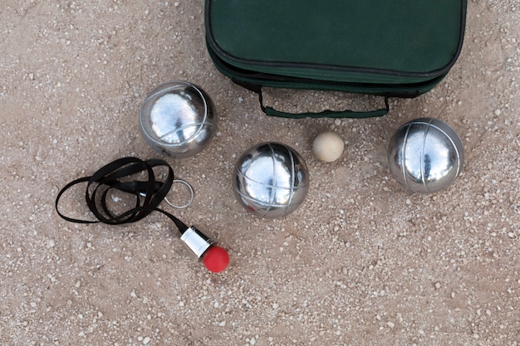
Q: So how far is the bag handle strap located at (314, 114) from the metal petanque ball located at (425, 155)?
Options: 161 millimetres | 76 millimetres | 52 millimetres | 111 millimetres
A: 111 millimetres
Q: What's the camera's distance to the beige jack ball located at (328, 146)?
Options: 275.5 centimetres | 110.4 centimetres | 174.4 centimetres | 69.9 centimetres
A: 69.9 centimetres
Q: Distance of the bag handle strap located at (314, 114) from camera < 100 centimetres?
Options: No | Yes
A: Yes
